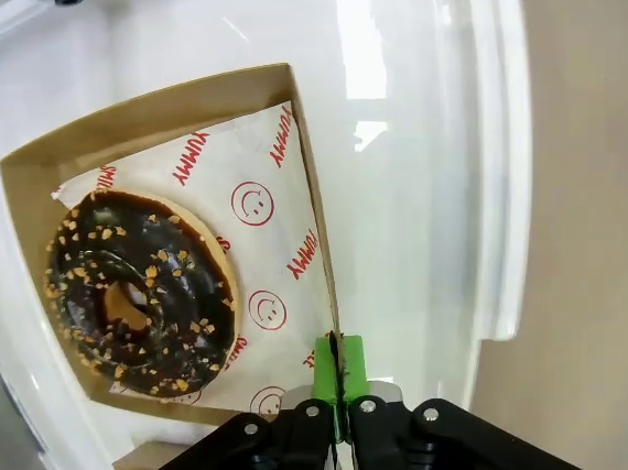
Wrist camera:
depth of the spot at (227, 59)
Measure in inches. 5.7 inches
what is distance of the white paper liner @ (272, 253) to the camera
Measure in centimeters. 16.5 centimeters
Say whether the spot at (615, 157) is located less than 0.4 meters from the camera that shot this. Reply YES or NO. YES
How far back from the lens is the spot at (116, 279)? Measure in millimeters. 149 millimeters
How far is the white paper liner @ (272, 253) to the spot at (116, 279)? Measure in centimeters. 6.6 centimeters
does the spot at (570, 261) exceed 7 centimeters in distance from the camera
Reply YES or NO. YES
